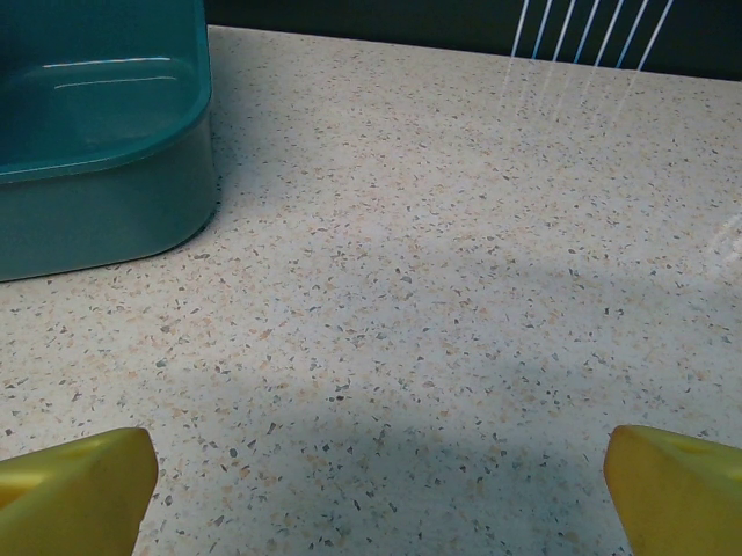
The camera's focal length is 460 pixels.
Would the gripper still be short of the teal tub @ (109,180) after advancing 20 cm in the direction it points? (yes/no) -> No
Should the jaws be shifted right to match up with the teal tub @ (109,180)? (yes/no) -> No
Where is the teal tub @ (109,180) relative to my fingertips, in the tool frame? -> 10.2 cm to the left; 3.2 cm up; 10.2 cm forward
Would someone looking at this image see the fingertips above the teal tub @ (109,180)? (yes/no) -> No
